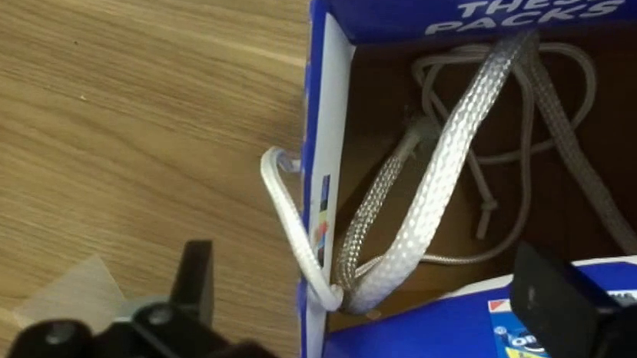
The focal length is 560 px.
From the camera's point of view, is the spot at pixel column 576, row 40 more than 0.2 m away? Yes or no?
Yes.

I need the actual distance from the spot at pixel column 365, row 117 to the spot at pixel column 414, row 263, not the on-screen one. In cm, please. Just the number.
19.6

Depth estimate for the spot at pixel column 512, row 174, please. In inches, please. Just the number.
16.4

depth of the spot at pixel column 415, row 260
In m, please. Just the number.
0.243

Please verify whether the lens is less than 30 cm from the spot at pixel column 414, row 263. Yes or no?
Yes.

